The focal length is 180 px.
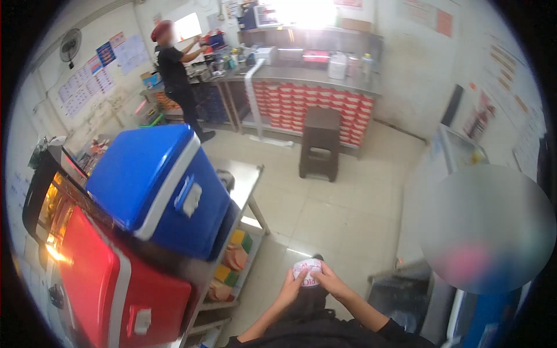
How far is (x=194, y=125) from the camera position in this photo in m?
2.064

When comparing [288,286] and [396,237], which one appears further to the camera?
[396,237]

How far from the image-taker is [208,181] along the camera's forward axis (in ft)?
1.669

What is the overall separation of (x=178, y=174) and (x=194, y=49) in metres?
1.908

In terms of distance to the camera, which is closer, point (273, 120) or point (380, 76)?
point (380, 76)

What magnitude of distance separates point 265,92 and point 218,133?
905 mm

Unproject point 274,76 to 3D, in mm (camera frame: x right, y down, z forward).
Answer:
(-40, -940, 1447)

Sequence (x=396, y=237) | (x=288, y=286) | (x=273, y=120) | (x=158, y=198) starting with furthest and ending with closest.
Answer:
(x=273, y=120) > (x=396, y=237) > (x=288, y=286) > (x=158, y=198)

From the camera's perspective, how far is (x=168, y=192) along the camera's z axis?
1.188 ft

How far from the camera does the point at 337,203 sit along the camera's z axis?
4.959ft

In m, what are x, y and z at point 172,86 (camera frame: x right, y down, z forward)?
(-1.155, -1.009, 1.493)

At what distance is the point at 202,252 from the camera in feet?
1.784

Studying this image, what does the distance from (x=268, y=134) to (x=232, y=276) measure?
1.501 metres

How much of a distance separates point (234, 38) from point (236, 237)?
2.127 metres

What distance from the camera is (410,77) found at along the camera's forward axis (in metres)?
1.131

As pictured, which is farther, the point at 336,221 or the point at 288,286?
the point at 336,221

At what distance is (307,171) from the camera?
1.605 metres

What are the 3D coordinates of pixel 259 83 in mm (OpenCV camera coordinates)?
(-203, -985, 1656)

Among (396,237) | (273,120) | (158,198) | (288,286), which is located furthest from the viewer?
(273,120)

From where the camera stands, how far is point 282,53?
1.506 m

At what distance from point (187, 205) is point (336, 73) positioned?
4.506 feet

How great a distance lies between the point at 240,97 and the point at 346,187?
146.8 cm

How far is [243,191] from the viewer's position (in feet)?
2.501
